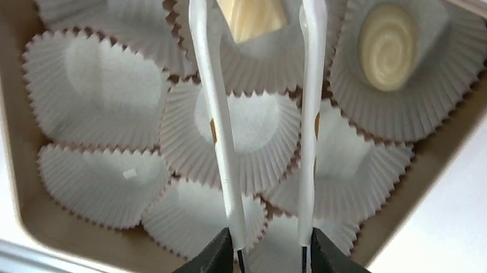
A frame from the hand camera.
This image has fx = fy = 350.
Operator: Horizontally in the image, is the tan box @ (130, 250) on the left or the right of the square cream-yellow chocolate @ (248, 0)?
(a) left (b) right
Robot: a
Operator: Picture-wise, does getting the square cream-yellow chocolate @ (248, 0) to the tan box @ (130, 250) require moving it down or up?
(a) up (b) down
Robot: b
